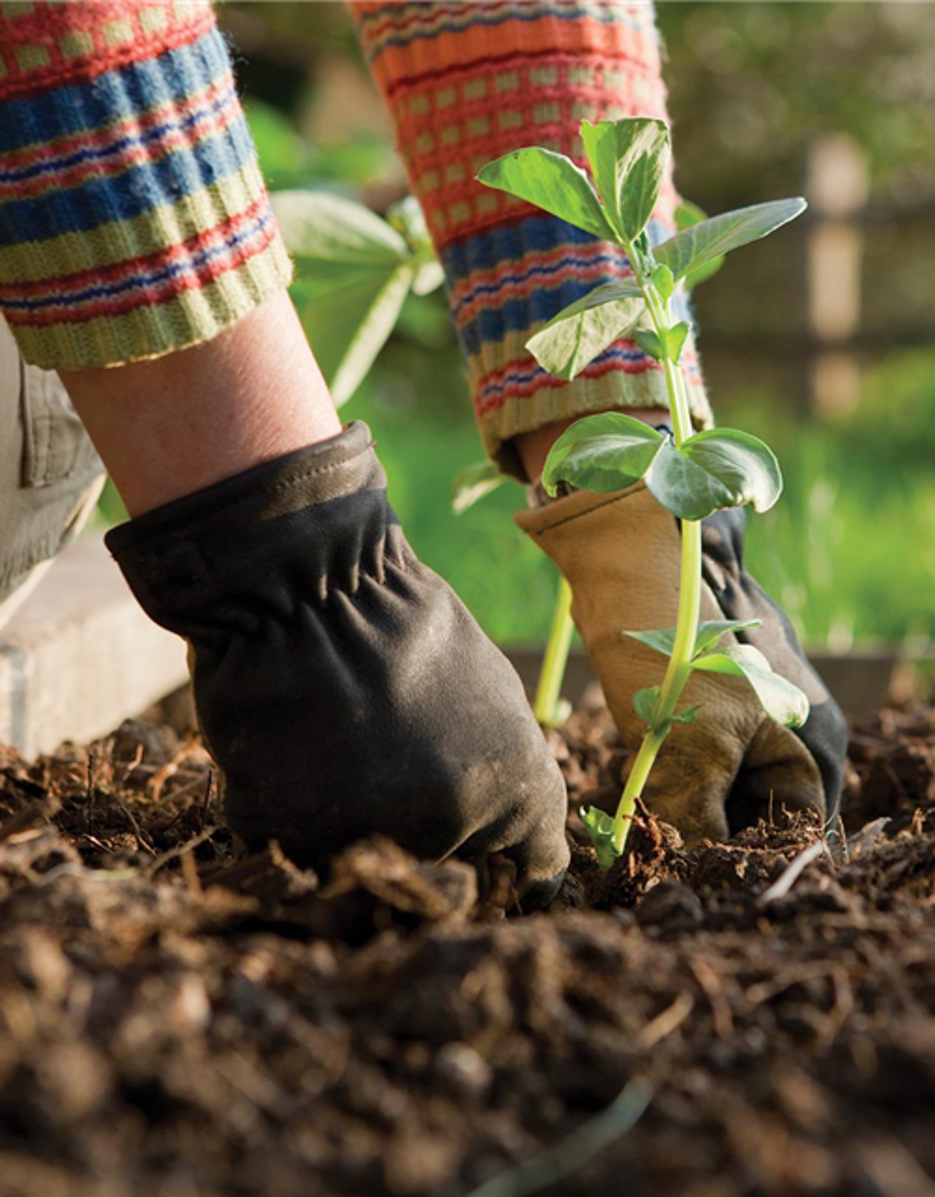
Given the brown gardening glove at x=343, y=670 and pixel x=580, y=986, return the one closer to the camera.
Pixel x=580, y=986.
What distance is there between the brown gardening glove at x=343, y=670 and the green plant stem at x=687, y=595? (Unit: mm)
116 millimeters.
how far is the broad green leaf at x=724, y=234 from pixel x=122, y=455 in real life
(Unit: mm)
200 millimeters.
